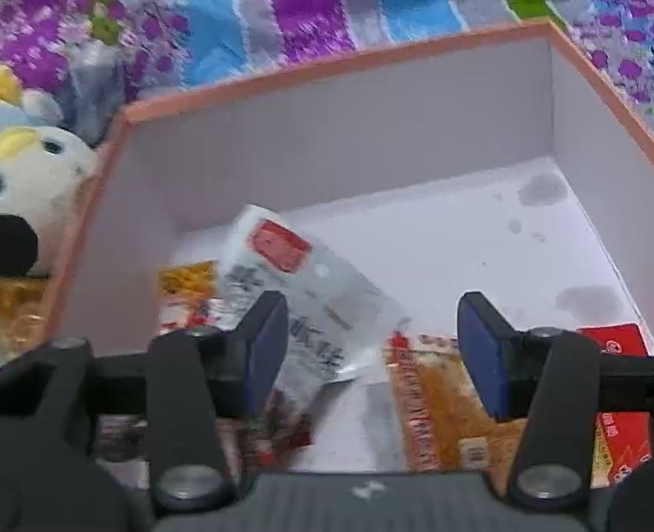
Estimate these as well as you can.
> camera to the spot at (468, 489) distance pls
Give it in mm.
59
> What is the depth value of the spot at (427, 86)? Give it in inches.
15.7
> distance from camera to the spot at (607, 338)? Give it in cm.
31.2
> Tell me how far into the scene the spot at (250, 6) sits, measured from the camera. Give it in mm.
621
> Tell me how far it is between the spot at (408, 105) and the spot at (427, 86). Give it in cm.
1.9
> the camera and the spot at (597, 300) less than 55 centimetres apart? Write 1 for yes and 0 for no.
1
